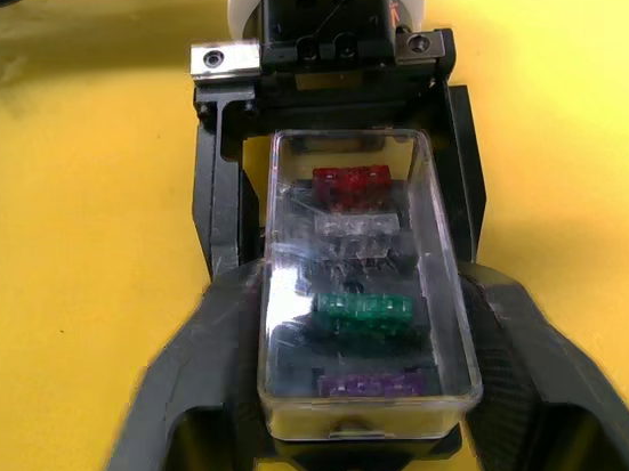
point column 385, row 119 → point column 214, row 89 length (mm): 50
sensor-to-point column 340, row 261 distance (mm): 91
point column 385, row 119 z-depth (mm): 133
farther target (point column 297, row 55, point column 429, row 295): point column 297, row 55
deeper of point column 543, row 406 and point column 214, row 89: point column 214, row 89
